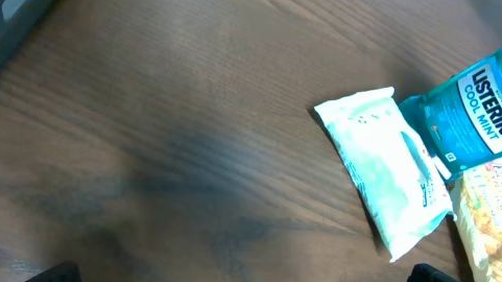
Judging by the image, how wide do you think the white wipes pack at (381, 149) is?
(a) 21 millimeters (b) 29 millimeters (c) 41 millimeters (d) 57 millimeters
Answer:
d
